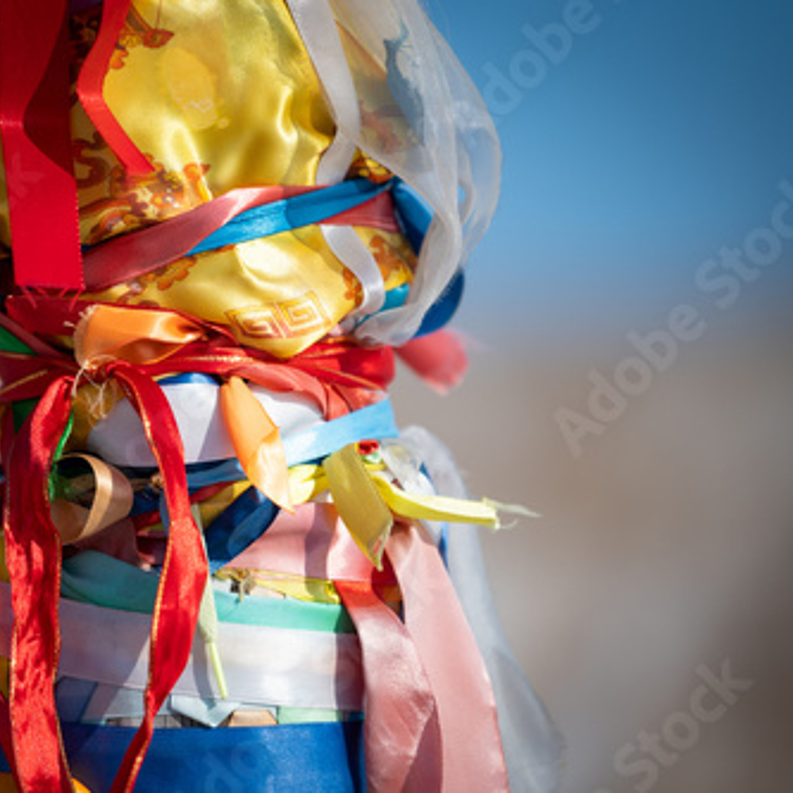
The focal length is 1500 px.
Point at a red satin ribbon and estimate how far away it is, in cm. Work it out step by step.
Position in the image: (46, 575)
Endpoints: (65, 789), (108, 365)
Span in the image = sqrt((108 - 65)^2 + (789 - 365)^2) = 426 px
Physical span: about 17.9 cm
Depth = focal length * physical span / span in the image = 1500 * 17.9 / 426 = 63.0 cm
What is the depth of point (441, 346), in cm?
89.2
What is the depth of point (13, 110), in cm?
63.7
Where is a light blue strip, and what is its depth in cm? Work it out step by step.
Position in the image: (313, 441)
Endpoints: (189, 484), (391, 415)
Span in the image = sqrt((391 - 189)^2 + (484 - 415)^2) = 213 px
Physical span: about 9.7 cm
Depth = focal length * physical span / span in the image = 1500 * 9.7 / 213 = 68.3 cm
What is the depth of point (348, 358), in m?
0.717
